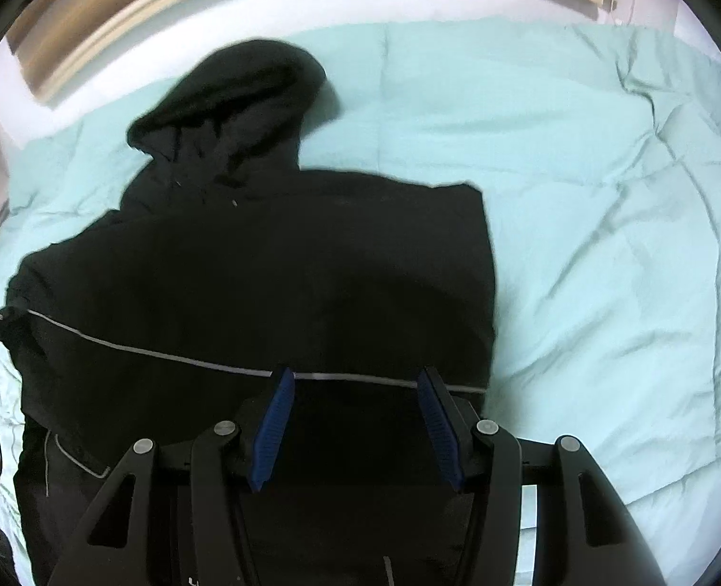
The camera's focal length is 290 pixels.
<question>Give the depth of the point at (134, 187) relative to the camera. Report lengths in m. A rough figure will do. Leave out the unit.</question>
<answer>0.26</answer>
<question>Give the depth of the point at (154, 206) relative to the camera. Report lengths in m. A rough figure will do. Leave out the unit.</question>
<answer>0.24</answer>
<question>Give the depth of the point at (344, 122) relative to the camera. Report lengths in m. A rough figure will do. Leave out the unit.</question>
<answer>0.29</answer>
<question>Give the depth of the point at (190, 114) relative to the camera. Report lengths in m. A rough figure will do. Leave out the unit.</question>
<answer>0.27</answer>
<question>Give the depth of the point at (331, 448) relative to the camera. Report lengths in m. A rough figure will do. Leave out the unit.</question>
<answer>0.14</answer>
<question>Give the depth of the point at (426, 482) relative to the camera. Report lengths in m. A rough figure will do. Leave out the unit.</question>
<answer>0.12</answer>
